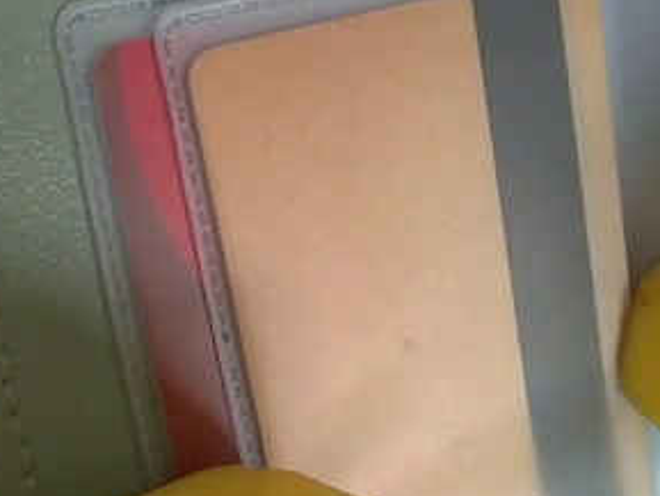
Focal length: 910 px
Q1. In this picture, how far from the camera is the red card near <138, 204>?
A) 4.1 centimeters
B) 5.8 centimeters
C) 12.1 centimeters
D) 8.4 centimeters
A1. D) 8.4 centimeters

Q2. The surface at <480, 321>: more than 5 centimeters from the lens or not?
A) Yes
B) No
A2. A) Yes

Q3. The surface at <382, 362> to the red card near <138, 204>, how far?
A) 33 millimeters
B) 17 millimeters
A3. A) 33 millimeters

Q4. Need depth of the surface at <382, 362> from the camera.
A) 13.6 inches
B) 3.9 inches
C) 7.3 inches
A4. B) 3.9 inches

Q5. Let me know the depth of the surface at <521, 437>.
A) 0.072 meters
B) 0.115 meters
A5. B) 0.115 meters

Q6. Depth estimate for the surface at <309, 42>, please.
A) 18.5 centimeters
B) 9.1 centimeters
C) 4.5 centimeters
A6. B) 9.1 centimeters

